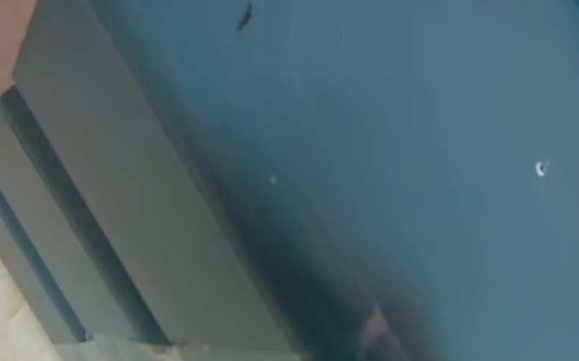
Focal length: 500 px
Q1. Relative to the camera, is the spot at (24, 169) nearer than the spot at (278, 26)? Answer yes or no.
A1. No

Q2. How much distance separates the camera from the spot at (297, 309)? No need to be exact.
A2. 3 in

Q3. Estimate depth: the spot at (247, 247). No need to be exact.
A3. 3 in

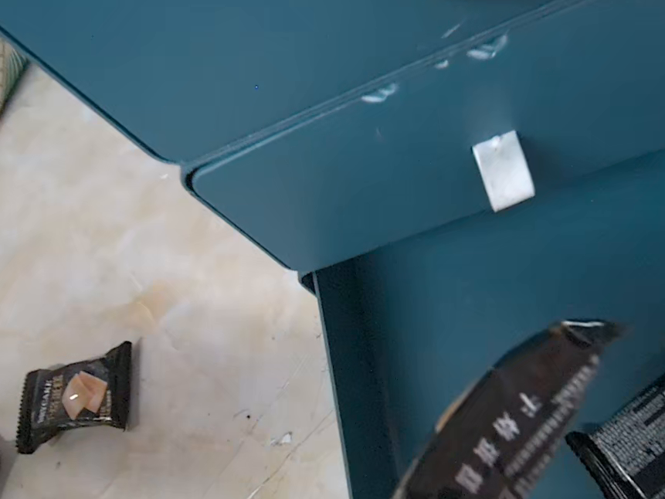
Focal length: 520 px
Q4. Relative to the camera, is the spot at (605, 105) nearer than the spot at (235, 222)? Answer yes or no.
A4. Yes

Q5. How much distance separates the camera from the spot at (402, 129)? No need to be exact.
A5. 6 in

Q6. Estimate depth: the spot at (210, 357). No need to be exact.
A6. 13 in

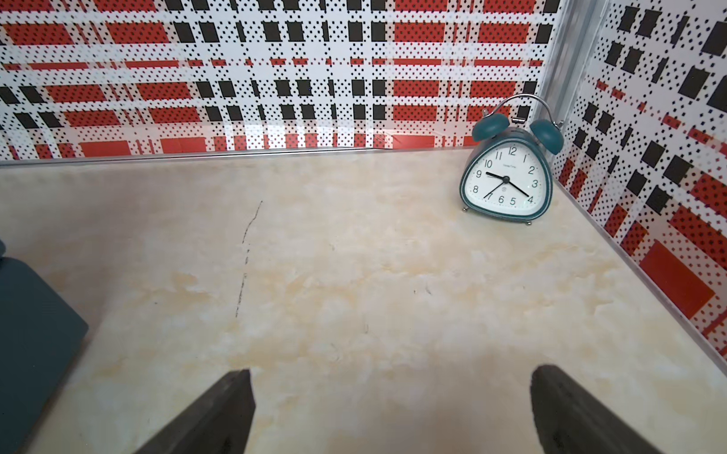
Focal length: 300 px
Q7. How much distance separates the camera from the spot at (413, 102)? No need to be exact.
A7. 18 in

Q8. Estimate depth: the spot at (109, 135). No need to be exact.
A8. 19 in

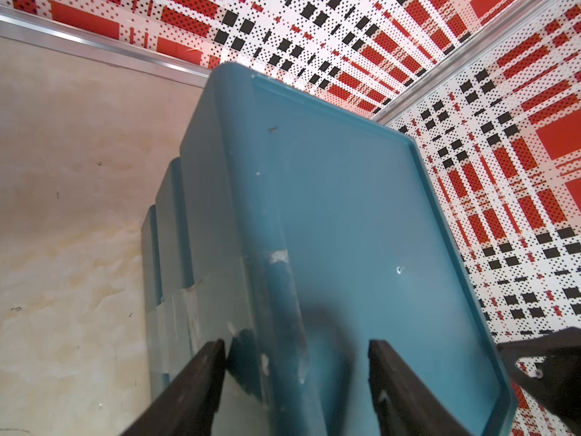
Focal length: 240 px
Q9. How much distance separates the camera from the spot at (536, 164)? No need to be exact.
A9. 20 in

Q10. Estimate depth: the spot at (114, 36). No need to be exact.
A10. 14 in

